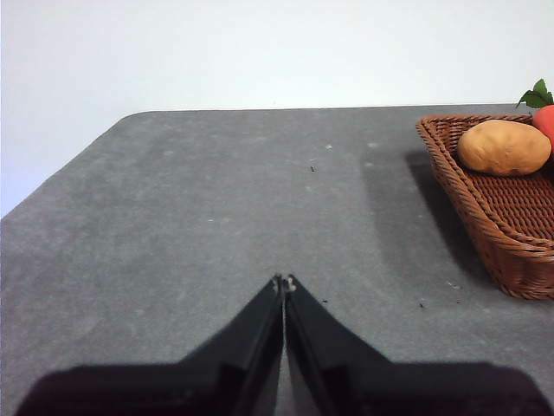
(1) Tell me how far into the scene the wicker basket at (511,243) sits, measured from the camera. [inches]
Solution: ~10.3 inches.
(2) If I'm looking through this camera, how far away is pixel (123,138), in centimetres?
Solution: ~64.0 centimetres.
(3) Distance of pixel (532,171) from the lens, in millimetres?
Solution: ~438 millimetres.
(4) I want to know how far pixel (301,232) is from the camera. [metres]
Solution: ~0.388 metres.
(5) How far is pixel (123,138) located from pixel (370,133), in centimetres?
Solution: ~39.8 centimetres.
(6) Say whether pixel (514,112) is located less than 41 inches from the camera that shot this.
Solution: Yep.
